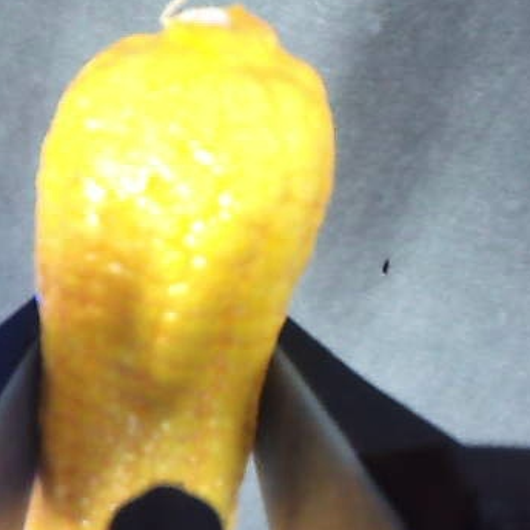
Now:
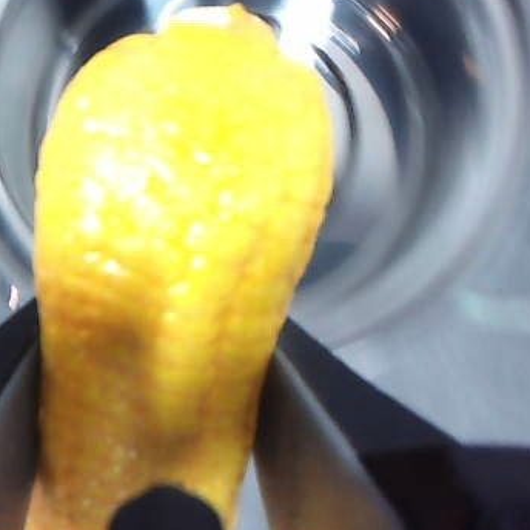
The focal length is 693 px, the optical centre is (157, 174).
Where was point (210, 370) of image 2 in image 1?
moved
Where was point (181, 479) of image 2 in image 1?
moved
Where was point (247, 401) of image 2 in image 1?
on the gripper
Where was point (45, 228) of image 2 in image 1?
moved
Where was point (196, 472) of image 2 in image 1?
moved
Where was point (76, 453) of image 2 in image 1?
moved
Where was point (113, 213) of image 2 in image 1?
moved
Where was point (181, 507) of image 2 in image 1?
on the gripper
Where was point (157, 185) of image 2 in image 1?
moved
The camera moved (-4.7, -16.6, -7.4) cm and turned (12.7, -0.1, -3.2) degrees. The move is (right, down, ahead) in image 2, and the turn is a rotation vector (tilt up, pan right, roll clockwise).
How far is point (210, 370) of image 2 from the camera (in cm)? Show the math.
Same point in image 1: it moved, so can't triangulate
Depth by eye: about 9.2 cm
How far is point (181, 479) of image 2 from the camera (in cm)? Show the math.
Same point in image 1: it moved, so can't triangulate
Depth by eye: about 9.7 cm
